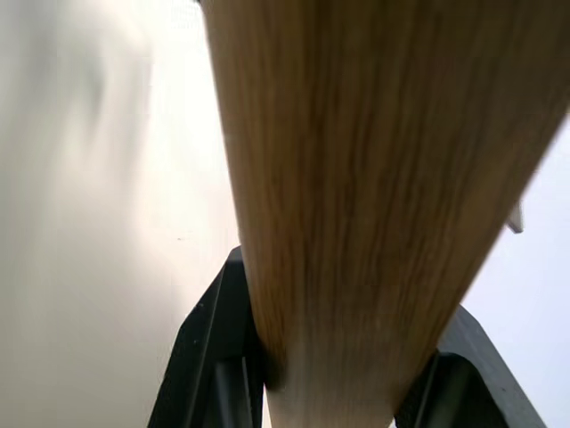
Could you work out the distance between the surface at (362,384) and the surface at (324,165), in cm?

Going straight from the surface at (362,384) to the surface at (324,165) covers 4.2cm.

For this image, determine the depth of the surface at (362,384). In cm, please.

The surface at (362,384) appears at a camera distance of 6.1cm.

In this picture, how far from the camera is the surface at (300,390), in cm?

Along the camera's viewing axis, the surface at (300,390) is 6.4cm out.

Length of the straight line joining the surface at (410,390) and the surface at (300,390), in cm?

Measured in 3D, the distance from the surface at (410,390) to the surface at (300,390) is 2.0cm.

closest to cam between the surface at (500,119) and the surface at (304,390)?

For the surface at (500,119) versus the surface at (304,390), closer to the camera is the surface at (500,119).

